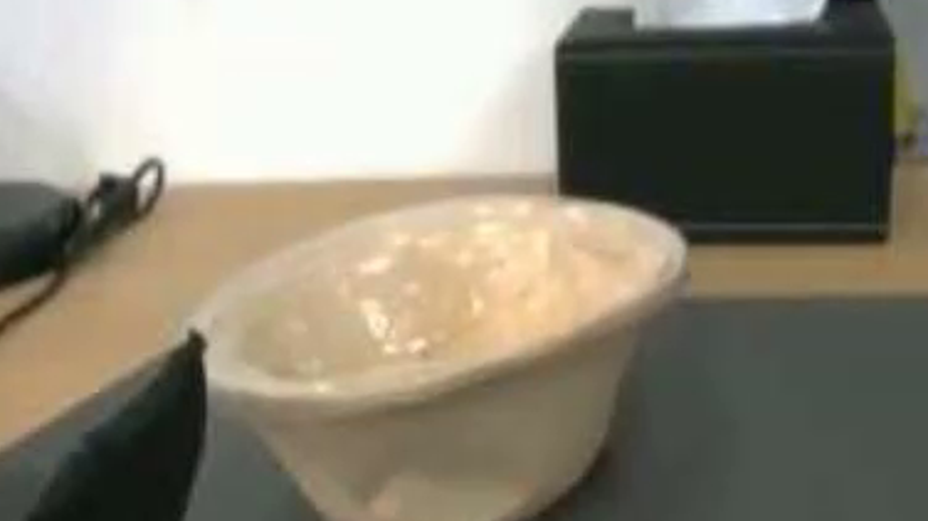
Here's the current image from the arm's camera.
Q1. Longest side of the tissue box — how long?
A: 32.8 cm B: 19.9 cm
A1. B: 19.9 cm

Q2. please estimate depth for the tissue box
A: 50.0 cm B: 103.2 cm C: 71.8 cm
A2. C: 71.8 cm

